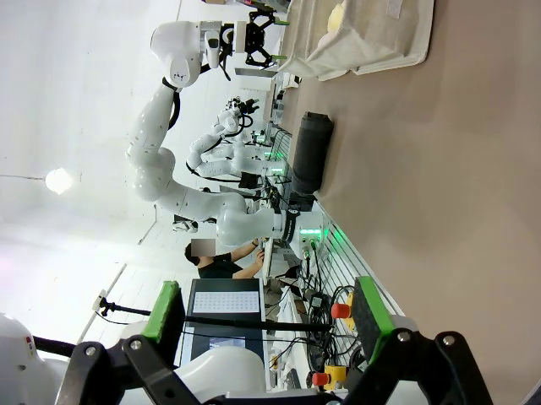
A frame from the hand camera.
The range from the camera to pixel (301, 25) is five hundred ninety-six millimetres.
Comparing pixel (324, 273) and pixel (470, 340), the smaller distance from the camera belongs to pixel (470, 340).
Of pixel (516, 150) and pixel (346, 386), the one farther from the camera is pixel (346, 386).
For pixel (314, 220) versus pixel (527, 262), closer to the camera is pixel (527, 262).
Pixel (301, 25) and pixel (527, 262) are six hundred twenty-six millimetres apart.
